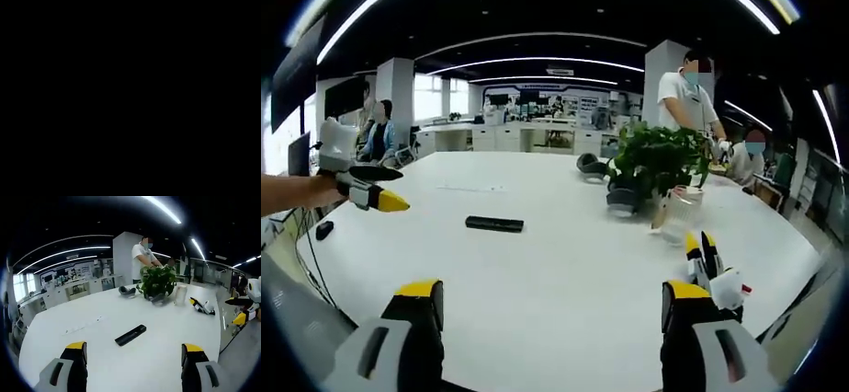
* **3D dist pixel <97, 285> to pixel <165, 301>:** 212.1 centimetres
* **the slim black plastic remote control at <130, 335> camera distance:** 33.2 centimetres
* **larger camera distance pixel <165, 301> or pixel <197, 350>:** pixel <165, 301>
* **distance from camera to pixel <147, 262>:** 114.1 centimetres
* **camera range to pixel <104, 318>:** 46.4 centimetres
* **range to pixel <77, 268>:** 339.7 centimetres
* **range to pixel <97, 285>:** 225.6 centimetres
* **camera-to-pixel <109, 281> distance:** 256.8 centimetres
